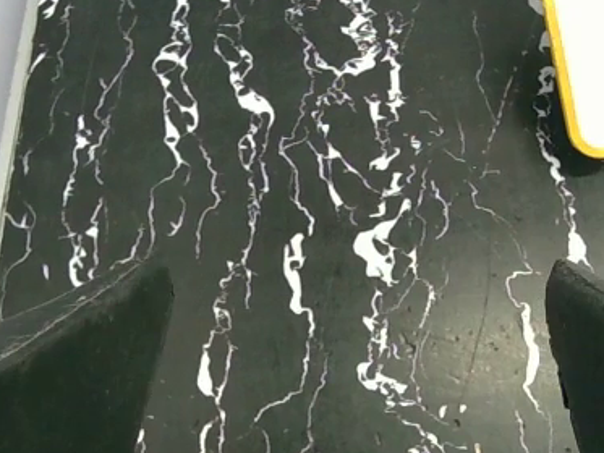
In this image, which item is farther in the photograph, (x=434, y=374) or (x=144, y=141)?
(x=144, y=141)

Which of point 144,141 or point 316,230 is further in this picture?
point 144,141

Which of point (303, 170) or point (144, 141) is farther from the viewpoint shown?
point (144, 141)

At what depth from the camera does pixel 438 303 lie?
0.390 meters

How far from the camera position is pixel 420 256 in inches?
15.80

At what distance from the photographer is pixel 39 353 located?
0.095m

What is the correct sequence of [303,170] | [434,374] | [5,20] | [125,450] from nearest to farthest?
[125,450] → [434,374] → [303,170] → [5,20]

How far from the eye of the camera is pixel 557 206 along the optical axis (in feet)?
1.295

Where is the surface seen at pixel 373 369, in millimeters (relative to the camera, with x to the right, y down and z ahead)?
(44, 86, 386)

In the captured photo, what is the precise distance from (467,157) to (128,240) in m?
0.234

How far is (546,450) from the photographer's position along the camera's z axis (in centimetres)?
35.4

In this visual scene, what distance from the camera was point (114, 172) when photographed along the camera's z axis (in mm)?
458

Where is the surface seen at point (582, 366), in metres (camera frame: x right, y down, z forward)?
(0.054, 0.027, 0.120)

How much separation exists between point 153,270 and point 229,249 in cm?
28.3

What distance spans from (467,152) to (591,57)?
9.9 cm

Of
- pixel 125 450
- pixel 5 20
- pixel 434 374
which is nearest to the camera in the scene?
pixel 125 450

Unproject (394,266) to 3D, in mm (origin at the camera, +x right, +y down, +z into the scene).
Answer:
(59, 25, 403)

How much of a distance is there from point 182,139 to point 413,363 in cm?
22.2

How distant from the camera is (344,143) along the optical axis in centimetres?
43.4

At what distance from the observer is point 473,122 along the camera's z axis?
422 millimetres

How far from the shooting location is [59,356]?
3.96 inches

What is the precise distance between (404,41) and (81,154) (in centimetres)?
24.6

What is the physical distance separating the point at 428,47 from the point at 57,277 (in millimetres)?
301
